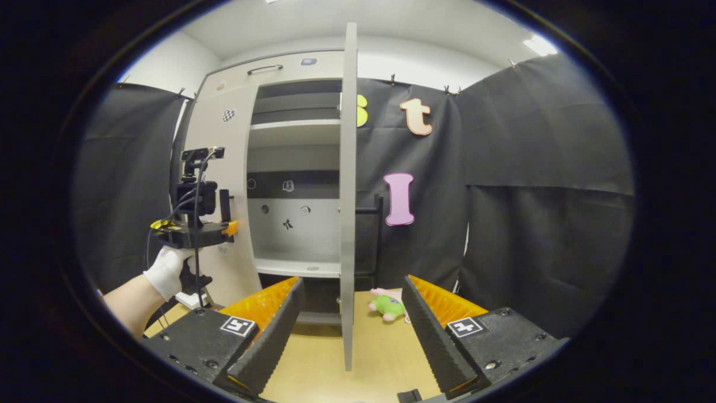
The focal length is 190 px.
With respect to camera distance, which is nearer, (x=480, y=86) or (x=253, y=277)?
(x=253, y=277)

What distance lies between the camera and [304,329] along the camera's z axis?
586 mm

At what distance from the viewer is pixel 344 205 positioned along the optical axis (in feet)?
0.649

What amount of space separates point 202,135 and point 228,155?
14.1 centimetres

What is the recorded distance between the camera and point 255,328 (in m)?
0.061

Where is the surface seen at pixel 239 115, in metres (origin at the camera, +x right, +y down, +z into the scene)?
(-0.320, -0.270, 0.391)

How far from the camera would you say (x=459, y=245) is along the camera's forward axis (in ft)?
3.542

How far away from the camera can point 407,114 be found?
0.984 meters

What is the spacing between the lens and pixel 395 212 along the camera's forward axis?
100.5 centimetres

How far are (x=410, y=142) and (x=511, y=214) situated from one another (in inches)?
28.02

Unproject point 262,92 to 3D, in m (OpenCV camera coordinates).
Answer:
(-0.294, -0.393, 0.447)

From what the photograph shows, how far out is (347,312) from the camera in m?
0.221

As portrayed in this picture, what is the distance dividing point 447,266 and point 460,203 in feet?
1.581

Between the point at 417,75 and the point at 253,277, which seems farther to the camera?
the point at 417,75

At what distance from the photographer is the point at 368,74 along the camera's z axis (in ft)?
3.147

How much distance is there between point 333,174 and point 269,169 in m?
0.276

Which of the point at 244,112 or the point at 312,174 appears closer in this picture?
the point at 244,112
